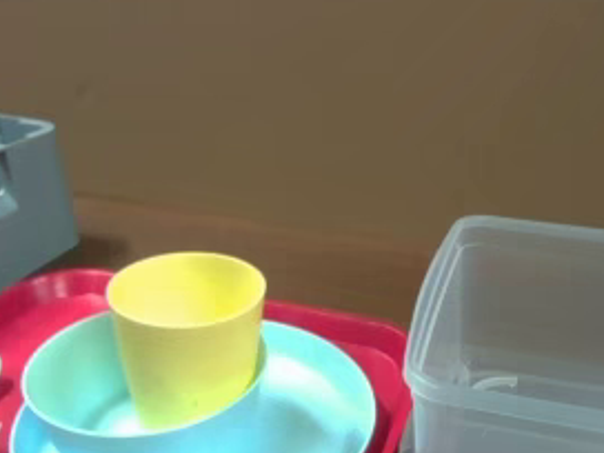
Of pixel column 514, row 76 and pixel column 56, row 411, the one with the larger depth is pixel column 514, row 76.
Of pixel column 311, row 434 and pixel column 409, row 194, the one in front from the camera's view is pixel column 311, row 434.
Depth-wise, of pixel column 169, row 318 and pixel column 232, row 94, the nearer is pixel column 169, row 318.
Between pixel column 1, row 3 and pixel column 311, row 434, the distance is 52.3 cm.
